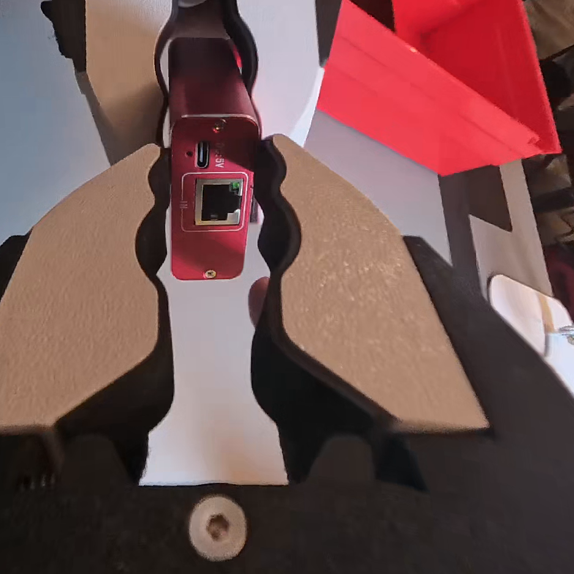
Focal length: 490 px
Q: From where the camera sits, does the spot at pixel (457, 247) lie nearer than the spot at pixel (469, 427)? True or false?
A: false
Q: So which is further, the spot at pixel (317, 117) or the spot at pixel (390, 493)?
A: I think the spot at pixel (317, 117).
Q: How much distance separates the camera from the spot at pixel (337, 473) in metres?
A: Close to 0.064 m.
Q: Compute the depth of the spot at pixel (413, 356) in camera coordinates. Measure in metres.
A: The depth is 0.079 m.
